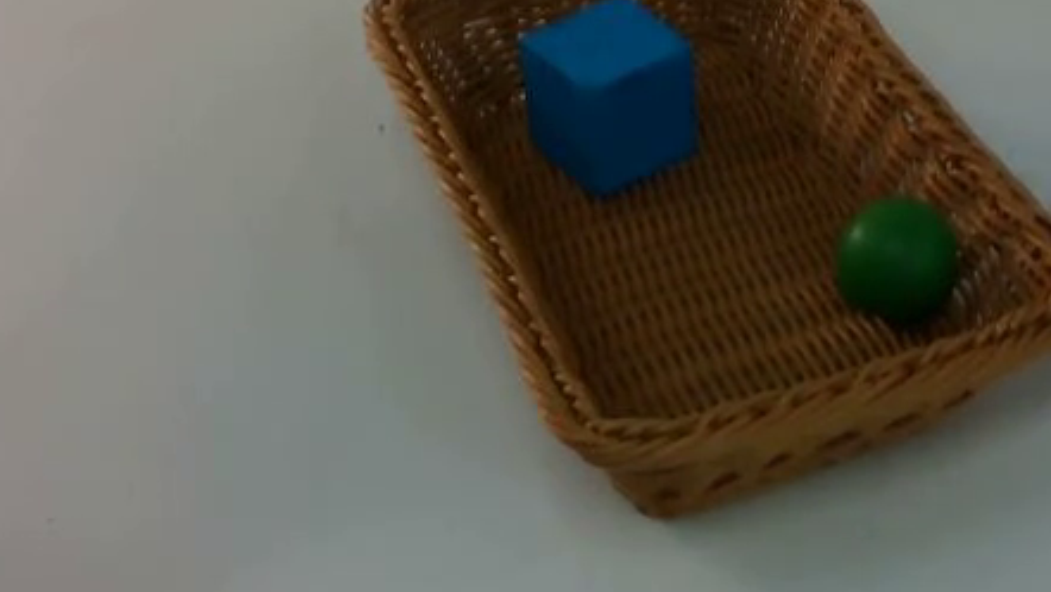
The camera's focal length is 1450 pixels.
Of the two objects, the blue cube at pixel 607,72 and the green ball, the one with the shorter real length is the green ball.
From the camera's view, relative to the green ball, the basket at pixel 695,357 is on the left.
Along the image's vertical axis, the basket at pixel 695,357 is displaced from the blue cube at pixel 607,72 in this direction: down.
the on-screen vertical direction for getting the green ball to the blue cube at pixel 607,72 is up
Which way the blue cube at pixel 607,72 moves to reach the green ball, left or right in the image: right.
